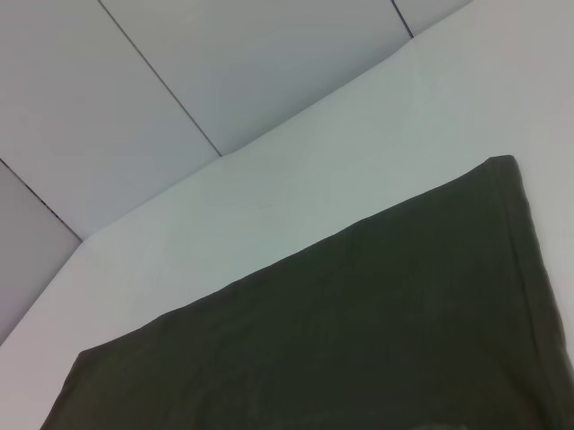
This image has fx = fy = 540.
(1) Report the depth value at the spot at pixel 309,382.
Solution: About 14.6 in
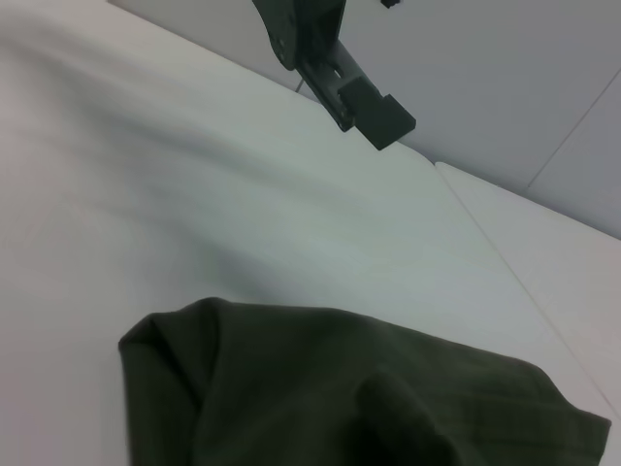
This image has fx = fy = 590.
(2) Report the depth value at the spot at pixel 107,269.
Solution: About 12.2 in
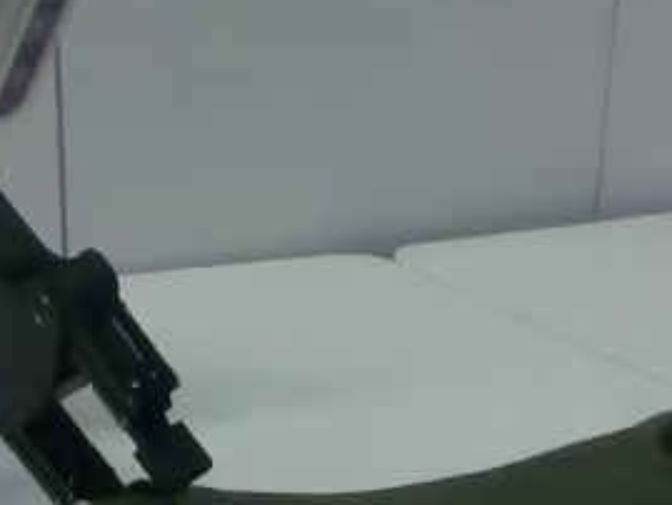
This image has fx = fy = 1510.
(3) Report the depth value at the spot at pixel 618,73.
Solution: About 43.1 in
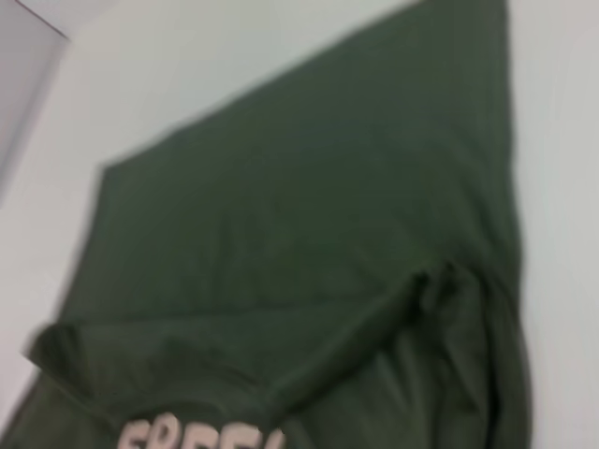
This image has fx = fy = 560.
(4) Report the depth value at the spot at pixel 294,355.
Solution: About 15.2 in
